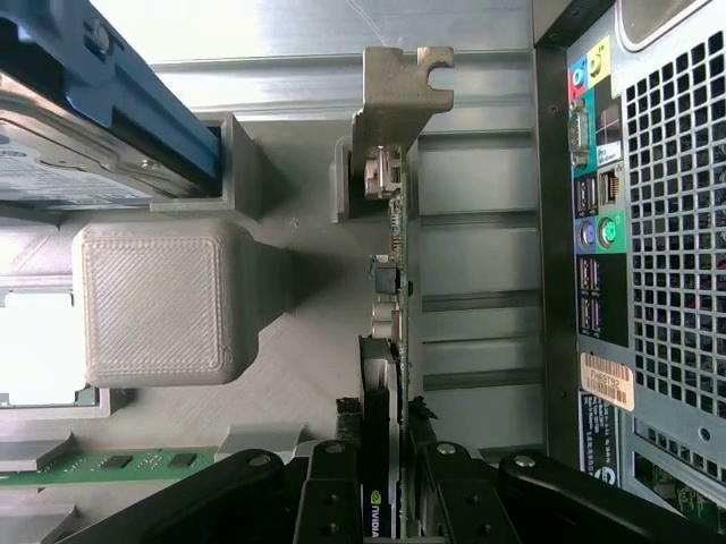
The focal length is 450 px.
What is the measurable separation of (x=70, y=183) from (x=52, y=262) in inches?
3.26

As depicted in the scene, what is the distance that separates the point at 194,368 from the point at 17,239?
0.625ft

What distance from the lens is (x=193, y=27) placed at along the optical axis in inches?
8.49

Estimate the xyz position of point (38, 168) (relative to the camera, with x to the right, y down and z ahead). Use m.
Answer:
(-0.091, -0.031, 0.124)

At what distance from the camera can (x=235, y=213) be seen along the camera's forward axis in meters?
0.184

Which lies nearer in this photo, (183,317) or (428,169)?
(183,317)

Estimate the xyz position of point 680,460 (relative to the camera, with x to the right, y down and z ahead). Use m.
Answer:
(0.119, 0.069, 0.165)

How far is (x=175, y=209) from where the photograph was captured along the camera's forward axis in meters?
0.175

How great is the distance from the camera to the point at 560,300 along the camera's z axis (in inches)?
8.13

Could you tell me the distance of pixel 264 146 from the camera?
213 mm

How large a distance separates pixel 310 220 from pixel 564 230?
11.9 centimetres

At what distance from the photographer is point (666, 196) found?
14.6cm

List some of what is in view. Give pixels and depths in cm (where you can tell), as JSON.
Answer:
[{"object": "bracket", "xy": [391, 96], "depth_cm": 10.7}, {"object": "gpu", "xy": [385, 294]}]

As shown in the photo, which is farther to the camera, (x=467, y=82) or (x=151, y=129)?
(x=467, y=82)

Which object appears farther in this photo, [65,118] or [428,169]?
[428,169]

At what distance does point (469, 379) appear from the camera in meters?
0.223

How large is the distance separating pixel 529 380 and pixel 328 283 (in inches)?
4.37

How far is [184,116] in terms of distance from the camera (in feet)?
0.454
